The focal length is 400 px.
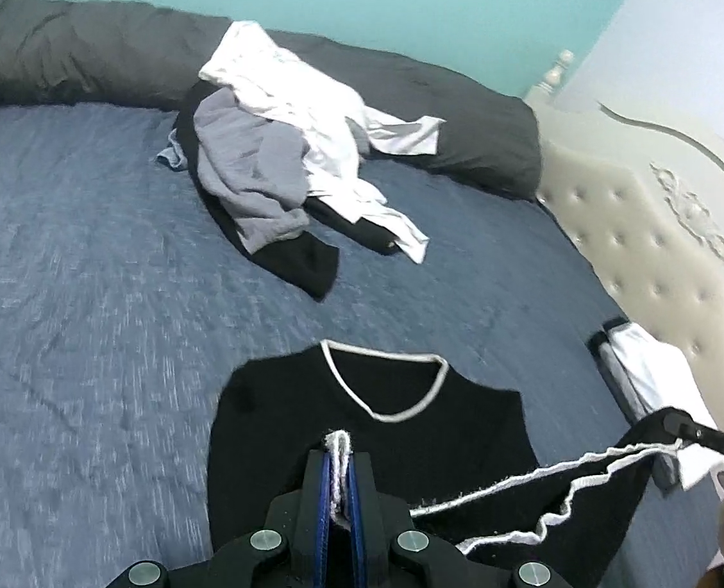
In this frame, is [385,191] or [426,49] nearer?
[385,191]

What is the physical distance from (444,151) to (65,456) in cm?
99.8

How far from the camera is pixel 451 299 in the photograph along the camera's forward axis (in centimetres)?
63.8

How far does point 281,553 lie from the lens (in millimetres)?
68

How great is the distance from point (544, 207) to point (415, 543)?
4.472 ft

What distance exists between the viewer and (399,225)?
679 mm

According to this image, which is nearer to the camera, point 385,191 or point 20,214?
point 20,214

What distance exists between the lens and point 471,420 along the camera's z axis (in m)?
0.447

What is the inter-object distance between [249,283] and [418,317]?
24.2cm

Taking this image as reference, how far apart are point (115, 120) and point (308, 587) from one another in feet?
2.496

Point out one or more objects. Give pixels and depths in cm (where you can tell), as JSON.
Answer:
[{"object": "cream headboard", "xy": [687, 227]}, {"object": "rolled dark grey duvet", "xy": [14, 67]}, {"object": "white-edged collar", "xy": [386, 413], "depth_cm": 39.3}, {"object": "black sweater", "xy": [264, 426], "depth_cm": 31.5}, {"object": "blue bed", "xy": [14, 317], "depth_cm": 27.0}]

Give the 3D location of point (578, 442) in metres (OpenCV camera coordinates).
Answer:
(0.359, 0.227, 0.544)

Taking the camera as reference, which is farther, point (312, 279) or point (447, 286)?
point (447, 286)

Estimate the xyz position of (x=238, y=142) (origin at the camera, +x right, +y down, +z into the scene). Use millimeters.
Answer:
(-179, -234, 548)

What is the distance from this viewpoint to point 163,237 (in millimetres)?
431

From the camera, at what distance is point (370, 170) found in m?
0.855

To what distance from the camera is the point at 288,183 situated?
1.787 ft

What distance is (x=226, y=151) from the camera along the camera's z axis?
1.752ft
